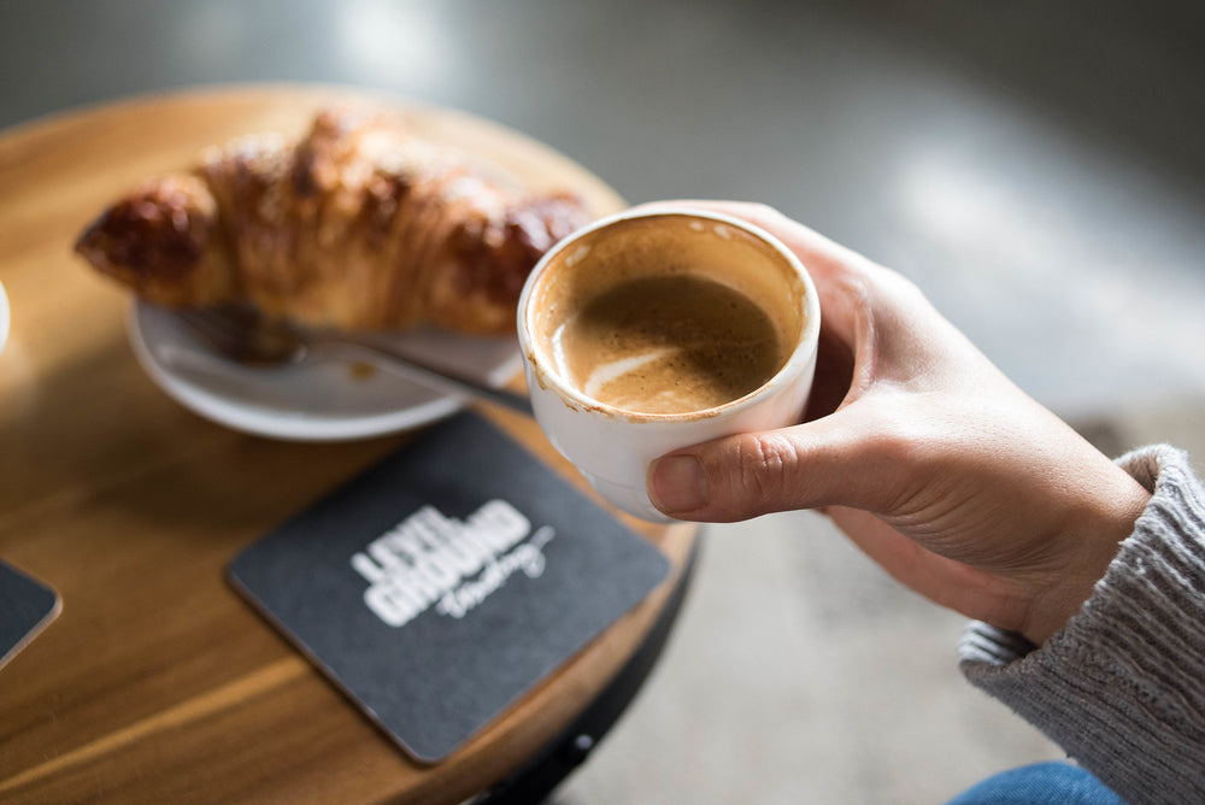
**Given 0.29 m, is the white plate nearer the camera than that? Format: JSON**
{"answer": false}

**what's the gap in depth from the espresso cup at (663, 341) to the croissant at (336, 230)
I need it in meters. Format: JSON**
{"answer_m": 0.093}

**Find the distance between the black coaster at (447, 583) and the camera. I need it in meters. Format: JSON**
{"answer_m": 0.392}

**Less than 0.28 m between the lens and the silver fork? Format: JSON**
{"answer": false}

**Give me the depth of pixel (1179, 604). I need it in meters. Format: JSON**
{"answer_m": 0.336}

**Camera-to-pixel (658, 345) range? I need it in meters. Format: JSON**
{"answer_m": 0.361}

